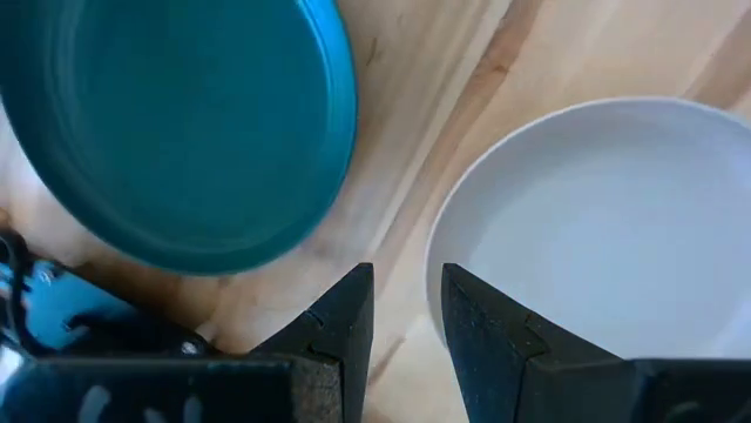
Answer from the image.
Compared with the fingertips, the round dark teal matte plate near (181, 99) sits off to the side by 12cm to the left.
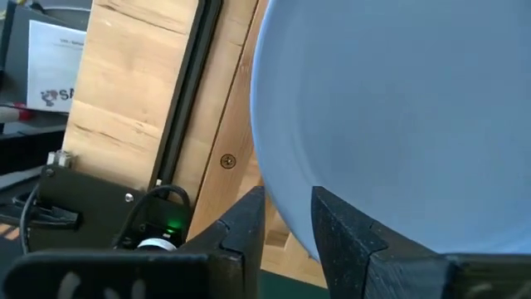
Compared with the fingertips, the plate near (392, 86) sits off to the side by 6cm to the right.
